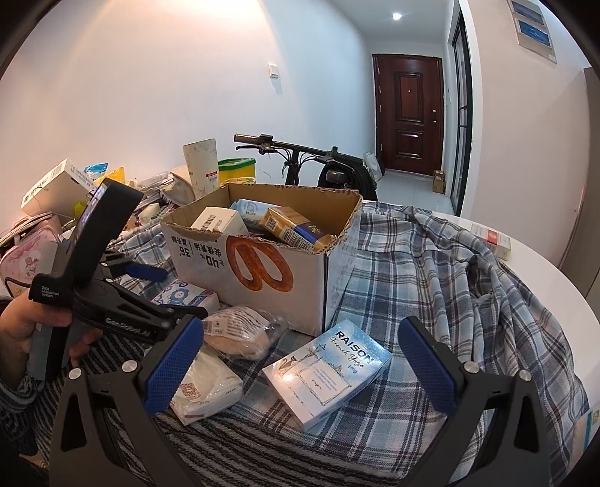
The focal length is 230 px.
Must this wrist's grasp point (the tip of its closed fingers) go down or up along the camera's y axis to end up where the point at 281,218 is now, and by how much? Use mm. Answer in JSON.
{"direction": "up", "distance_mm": 68}

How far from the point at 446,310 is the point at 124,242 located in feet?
1.836

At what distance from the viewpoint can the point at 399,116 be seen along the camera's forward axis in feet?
10.304

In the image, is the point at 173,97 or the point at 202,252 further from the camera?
the point at 173,97

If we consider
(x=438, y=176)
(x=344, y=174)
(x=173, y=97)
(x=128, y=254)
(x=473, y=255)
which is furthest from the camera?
(x=438, y=176)

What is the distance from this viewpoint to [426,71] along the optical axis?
245.3 centimetres

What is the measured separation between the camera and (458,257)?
267 millimetres

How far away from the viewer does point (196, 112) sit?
82.0 centimetres

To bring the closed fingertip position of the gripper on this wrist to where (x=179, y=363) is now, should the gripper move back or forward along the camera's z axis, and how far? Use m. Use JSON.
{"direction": "back", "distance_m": 0.053}

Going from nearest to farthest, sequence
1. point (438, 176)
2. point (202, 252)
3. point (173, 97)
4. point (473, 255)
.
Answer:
point (202, 252) < point (473, 255) < point (173, 97) < point (438, 176)

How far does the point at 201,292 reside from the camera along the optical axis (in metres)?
0.239

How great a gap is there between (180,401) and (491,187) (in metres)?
1.606

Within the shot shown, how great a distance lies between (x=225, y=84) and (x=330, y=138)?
1.355m

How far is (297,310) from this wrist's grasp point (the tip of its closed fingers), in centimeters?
6.6

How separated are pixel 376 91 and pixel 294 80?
2.674 m

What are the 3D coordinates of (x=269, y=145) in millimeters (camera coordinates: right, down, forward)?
(-107, -385, 774)

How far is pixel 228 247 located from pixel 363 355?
0.145 m

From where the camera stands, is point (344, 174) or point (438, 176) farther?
point (438, 176)

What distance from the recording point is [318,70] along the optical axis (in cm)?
154.7

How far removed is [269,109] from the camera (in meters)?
1.215

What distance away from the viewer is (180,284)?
0.821 ft

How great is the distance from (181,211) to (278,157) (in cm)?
129.2

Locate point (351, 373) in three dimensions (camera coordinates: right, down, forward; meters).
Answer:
(0.039, 0.091, 0.150)

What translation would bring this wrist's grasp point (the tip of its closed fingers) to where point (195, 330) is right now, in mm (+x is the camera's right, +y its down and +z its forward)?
(-48, 0, -36)

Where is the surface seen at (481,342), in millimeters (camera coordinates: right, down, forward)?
(171, 86, 152)

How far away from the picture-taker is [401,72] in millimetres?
2675

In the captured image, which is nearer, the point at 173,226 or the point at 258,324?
the point at 258,324
